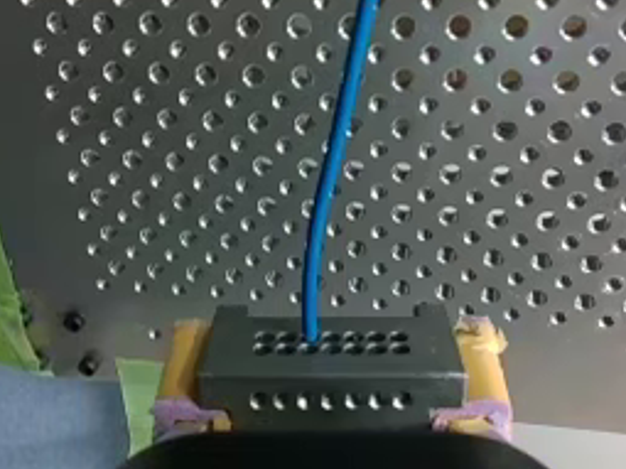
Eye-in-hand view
More than 70 centimetres between the camera and the surface at 526,163? Yes or no? -> No
More than 10 centimetres between the camera and the surface at 516,234? Yes or no? -> Yes
More than 20 centimetres between the camera and the surface at 143,305? Yes or no? -> Yes
More than 20 centimetres between the camera and the surface at 536,23? Yes or no? -> Yes
More than 45 centimetres between the camera and the surface at 514,96? Yes or no? -> No
More than 20 centimetres between the camera and the surface at 258,209? Yes or no? -> Yes
What's the depth of the surface at 421,148 in this frame? -> ~29.8 centimetres
